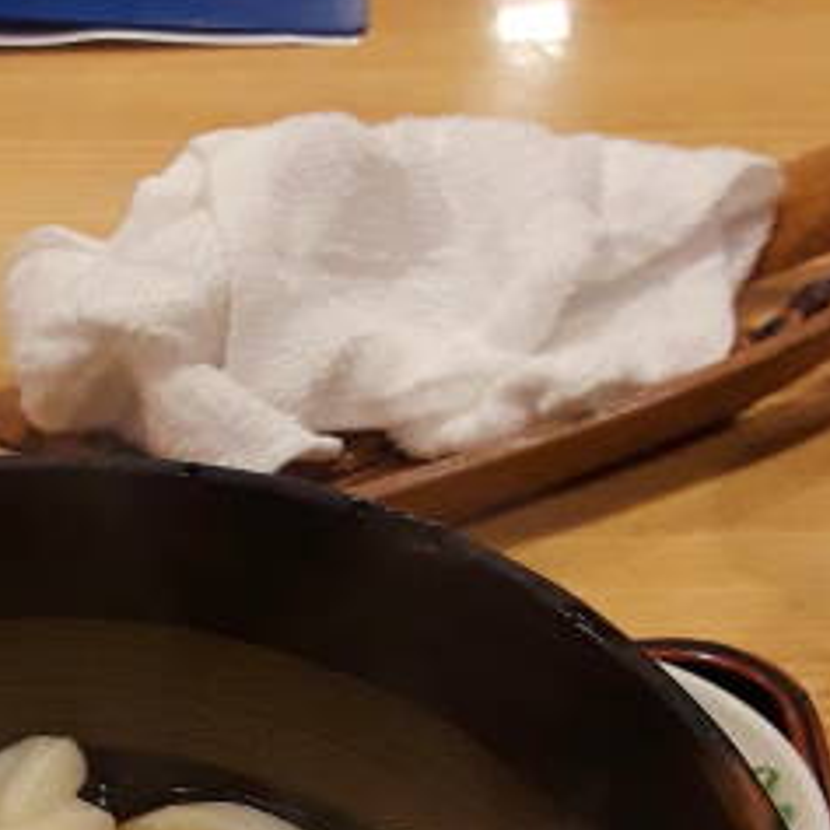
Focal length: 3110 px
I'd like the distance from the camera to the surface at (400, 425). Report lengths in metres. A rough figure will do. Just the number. 0.57
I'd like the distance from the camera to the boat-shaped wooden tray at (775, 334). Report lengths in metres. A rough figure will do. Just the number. 0.58
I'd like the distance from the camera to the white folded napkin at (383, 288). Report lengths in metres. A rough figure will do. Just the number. 0.59
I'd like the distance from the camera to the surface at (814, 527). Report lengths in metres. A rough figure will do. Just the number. 0.57
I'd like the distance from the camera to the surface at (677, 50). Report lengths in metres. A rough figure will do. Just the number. 0.67
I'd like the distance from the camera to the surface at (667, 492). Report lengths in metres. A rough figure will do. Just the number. 0.57
